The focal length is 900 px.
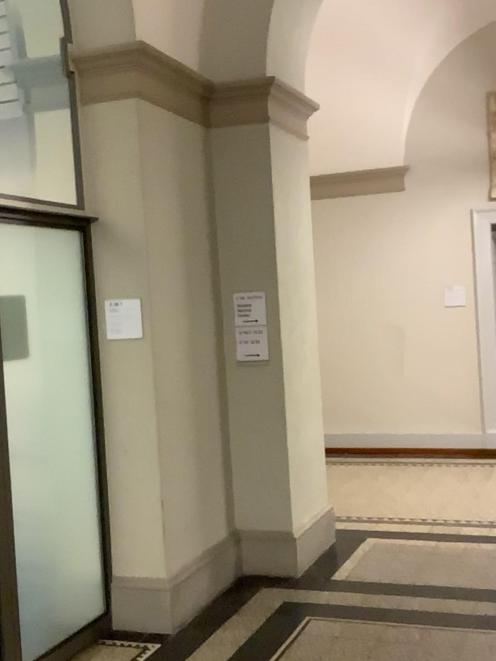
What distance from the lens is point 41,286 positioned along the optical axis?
4357mm

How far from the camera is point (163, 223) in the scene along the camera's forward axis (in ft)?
16.0

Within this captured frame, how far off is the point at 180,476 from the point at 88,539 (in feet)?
1.90

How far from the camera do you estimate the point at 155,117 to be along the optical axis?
4.86 meters

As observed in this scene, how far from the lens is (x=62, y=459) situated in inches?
177

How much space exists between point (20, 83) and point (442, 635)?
3574mm

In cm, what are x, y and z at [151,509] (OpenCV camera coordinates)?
(-50, 93, 468)

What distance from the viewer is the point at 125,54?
15.5 feet

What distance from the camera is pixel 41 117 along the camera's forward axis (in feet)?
15.8

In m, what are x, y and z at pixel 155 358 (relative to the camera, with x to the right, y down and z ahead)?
(-0.49, 0.14, 4.76)

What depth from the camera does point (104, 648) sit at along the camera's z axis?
4444mm

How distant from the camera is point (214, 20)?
4.90 metres

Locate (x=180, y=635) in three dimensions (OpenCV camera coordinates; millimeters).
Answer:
(-338, 1539, 4553)

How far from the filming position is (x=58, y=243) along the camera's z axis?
4511mm
